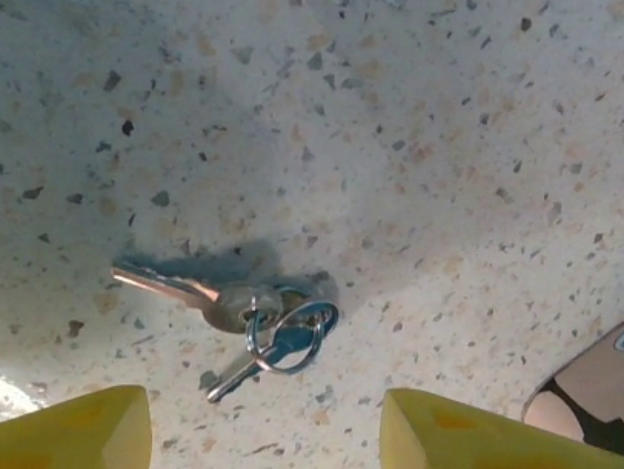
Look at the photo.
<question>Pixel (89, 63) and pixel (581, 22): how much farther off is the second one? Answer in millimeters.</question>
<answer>32 mm</answer>
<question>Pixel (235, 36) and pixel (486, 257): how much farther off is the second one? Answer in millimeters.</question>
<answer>43 mm</answer>
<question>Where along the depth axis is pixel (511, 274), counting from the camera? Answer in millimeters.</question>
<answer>134 mm</answer>
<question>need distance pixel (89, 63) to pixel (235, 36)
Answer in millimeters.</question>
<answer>21 mm</answer>
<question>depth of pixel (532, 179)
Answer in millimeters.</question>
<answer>123 mm</answer>
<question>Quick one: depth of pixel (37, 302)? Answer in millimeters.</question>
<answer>92 mm</answer>
